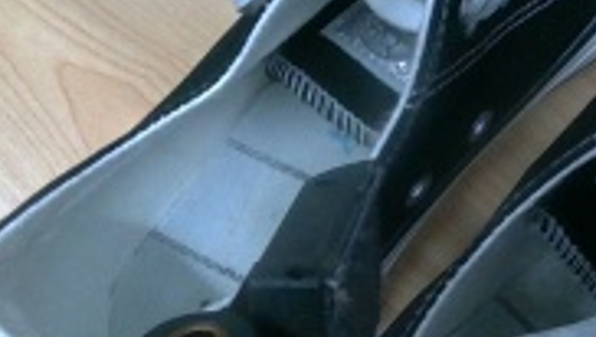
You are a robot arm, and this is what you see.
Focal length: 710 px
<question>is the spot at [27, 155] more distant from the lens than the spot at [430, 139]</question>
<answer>yes</answer>
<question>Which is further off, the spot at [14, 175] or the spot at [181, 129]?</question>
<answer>spot at [14, 175]</answer>
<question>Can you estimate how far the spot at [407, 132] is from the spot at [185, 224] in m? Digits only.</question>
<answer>0.082</answer>
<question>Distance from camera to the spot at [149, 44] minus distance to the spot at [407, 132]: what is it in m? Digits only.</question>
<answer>0.101</answer>
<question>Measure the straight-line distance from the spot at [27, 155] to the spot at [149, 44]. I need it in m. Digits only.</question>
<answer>0.048</answer>
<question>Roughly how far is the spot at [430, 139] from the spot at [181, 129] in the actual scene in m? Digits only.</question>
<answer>0.059</answer>
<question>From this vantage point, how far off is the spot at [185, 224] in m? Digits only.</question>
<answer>0.194</answer>
